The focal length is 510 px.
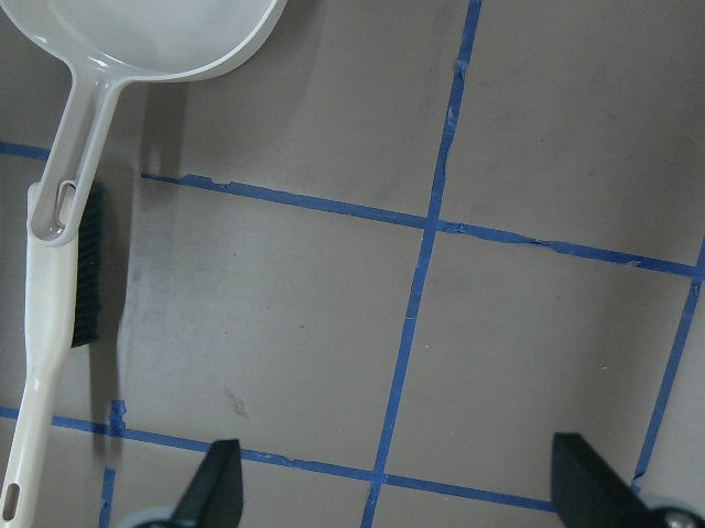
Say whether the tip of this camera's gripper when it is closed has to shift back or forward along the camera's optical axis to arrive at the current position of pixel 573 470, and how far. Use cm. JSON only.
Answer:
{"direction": "back", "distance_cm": 3.0}

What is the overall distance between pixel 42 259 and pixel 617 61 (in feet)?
1.546

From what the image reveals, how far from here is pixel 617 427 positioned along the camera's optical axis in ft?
1.510

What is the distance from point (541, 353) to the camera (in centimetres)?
44.8

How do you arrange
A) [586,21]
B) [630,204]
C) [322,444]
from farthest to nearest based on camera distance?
[322,444] → [630,204] → [586,21]

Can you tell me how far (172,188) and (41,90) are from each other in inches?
5.13

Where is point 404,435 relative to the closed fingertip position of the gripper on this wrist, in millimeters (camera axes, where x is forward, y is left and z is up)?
(303, -34, -96)

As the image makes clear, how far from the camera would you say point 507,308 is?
44.1cm

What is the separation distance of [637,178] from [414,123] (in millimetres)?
189

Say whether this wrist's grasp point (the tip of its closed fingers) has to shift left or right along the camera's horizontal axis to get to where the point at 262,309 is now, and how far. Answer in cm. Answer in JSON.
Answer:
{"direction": "left", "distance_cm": 9.2}

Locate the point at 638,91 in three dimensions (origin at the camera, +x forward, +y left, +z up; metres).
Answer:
(0.407, -0.227, 0.139)

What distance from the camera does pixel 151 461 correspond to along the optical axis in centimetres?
47.1

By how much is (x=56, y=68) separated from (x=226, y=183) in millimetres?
162

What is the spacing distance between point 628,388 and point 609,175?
0.190 m

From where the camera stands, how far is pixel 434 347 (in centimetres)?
44.9

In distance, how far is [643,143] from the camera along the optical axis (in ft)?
1.361

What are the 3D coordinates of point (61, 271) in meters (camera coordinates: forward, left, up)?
(0.386, 0.222, -0.004)

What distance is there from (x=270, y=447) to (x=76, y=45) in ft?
1.236

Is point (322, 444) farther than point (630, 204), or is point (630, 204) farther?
point (322, 444)

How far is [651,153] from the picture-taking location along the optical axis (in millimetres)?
416

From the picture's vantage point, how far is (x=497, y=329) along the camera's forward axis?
445 millimetres

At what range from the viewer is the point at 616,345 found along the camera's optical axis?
17.57 inches

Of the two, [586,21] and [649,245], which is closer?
[586,21]

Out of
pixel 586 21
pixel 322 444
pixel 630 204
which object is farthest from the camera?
pixel 322 444

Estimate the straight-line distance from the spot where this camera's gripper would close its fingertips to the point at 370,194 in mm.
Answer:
290

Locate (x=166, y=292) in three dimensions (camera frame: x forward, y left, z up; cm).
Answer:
(44.2, 16.2, -2.3)

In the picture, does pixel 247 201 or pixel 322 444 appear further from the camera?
pixel 322 444
